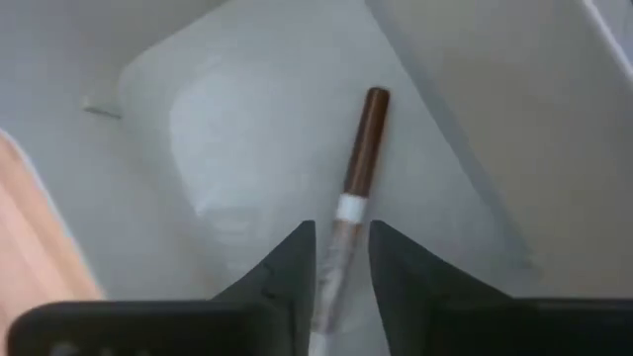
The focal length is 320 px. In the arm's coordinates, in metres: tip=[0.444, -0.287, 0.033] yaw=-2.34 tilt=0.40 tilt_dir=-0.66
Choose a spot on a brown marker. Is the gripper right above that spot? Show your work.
Brown marker: pixel (353, 198)
Spot straight below the gripper: (342, 227)
Error right in the picture: about 0.004 m
Error up in the picture: about 0.011 m
Picture right, in the arm's axes = (cos(yaw), sin(yaw)) = (cos(-2.34), sin(-2.34)) = (-0.696, -0.718)
Picture up, in the arm's axes = (-sin(yaw), cos(yaw)) = (0.718, -0.696)
Move = error right * picture right + error up * picture up = 0.004 * (-0.696, -0.718) + 0.011 * (0.718, -0.696) = (0.005, -0.011) m
New position = tip + move = (0.444, -0.287) + (0.005, -0.011) = (0.449, -0.298) m
Distance to move = sqrt(0.005^2 + (-0.011)^2) = 0.012 m
Lined up (within 0.02 m)? 0.012 < 0.02, so yes
